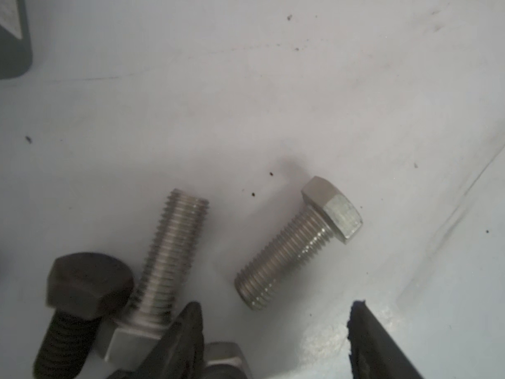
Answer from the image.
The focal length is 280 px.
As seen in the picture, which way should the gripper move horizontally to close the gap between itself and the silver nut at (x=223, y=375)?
left
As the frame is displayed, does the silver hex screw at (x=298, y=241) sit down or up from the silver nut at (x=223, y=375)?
up
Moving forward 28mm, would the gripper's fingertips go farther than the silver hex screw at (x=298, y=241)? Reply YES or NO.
YES
